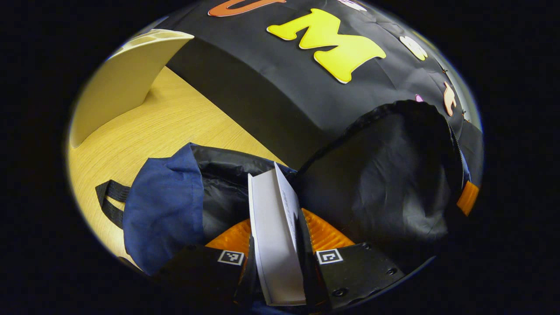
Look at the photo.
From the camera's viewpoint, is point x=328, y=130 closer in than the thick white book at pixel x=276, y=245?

No

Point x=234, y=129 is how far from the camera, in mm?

390

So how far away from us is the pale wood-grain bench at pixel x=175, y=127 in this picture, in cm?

20.9

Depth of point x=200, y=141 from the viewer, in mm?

248

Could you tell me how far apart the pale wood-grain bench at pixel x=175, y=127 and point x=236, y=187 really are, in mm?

186

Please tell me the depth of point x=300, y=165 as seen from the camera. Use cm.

47.1

